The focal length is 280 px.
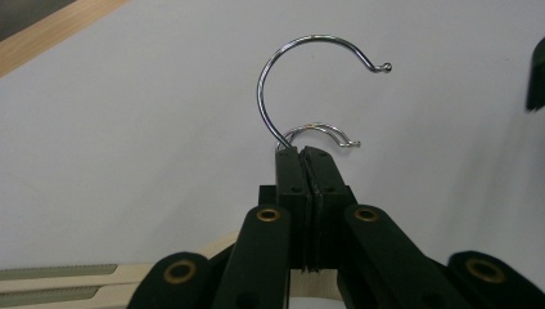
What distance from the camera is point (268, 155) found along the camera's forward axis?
0.660ft

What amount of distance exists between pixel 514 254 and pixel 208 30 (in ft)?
0.982

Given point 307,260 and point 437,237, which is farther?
point 437,237

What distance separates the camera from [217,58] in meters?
0.257

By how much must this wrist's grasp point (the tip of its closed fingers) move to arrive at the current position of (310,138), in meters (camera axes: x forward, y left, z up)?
(0.096, -0.018, 0.018)

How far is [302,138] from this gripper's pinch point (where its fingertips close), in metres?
0.099

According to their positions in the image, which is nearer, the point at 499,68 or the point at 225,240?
the point at 225,240

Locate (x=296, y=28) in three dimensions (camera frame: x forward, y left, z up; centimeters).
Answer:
(27.8, -2.5, 12.5)

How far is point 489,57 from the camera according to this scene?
0.818 feet

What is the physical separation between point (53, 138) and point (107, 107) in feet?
0.147

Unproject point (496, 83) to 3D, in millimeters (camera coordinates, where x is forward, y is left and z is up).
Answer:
(232, -190, 60)

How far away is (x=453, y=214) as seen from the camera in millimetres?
175

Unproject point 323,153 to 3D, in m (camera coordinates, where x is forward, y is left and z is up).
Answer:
(0.114, -0.021, 0.000)

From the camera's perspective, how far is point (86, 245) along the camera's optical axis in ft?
0.557

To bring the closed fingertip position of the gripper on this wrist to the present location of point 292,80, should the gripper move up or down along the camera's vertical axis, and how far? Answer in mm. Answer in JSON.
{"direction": "up", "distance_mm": 70}

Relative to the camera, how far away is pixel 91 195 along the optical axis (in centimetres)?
18.7

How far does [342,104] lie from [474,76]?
12.1cm

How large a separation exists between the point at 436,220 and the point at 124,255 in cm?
19.3

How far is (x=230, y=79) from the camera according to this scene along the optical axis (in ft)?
0.795

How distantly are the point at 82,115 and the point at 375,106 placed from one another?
0.779 feet

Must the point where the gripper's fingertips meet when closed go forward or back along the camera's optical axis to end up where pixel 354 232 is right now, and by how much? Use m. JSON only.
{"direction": "back", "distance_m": 0.045}

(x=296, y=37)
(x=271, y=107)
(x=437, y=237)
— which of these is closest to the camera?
(x=437, y=237)

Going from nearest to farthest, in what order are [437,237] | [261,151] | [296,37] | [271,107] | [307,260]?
[307,260] < [437,237] < [261,151] < [271,107] < [296,37]

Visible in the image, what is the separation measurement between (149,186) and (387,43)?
0.244 meters

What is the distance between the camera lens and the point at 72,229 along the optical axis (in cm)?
17.5

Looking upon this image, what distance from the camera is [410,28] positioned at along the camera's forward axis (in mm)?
273
